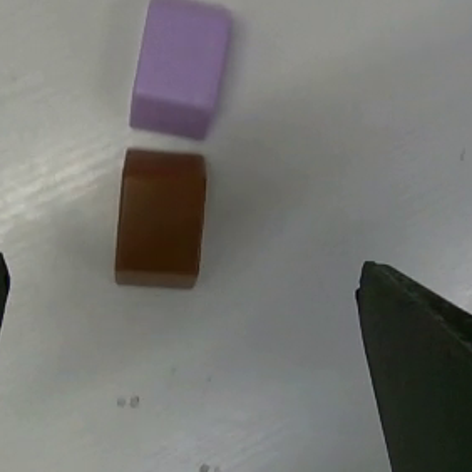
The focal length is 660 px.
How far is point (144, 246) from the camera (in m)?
0.227
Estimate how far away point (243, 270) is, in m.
0.257
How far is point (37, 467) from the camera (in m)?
0.251
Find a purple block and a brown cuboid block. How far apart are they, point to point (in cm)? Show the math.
Purple block: pixel (188, 34), depth ≈ 22.8 cm
Brown cuboid block: pixel (164, 184), depth ≈ 22.5 cm
Gap in the image plane ≈ 5.3 cm
Depth gap = 22.8 - 22.5 = 0.3 cm
Straight-line distance = sqrt(gap in the image plane^2 + depth gap^2) = sqrt(5.3^2 + 0.3^2) = 5.3 cm
